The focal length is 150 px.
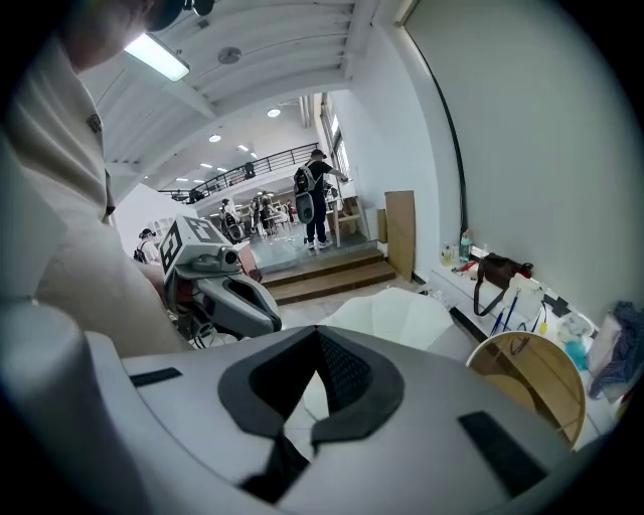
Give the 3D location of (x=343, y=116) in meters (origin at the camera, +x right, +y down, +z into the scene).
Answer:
(0.486, -2.725, 2.419)

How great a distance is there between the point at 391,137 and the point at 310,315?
2.120 metres

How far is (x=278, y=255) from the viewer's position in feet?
9.189

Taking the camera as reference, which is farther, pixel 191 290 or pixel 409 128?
pixel 409 128

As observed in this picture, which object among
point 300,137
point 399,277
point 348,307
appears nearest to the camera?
point 348,307

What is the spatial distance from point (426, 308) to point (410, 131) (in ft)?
4.686

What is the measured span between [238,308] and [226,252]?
9.1 cm

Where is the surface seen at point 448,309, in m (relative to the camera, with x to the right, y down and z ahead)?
(0.890, 0.393, 0.831)

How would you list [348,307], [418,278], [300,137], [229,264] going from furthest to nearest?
1. [300,137]
2. [418,278]
3. [348,307]
4. [229,264]

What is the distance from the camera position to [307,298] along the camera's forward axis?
71.21 inches

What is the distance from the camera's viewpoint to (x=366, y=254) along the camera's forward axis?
2151 millimetres

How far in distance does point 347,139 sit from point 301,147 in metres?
4.701

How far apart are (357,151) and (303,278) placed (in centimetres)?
238.9

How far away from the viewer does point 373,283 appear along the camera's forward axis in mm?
1779

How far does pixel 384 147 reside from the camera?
1532mm

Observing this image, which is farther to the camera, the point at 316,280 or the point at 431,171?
the point at 316,280

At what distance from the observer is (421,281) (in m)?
1.477

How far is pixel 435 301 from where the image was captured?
0.677 meters

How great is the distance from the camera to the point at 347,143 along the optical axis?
279.8cm

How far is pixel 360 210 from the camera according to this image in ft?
7.411

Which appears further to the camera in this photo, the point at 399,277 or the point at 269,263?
the point at 269,263

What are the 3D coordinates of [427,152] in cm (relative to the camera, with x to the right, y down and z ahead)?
(85.4, -79.4, 92.7)

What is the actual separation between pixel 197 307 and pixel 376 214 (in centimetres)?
241.7
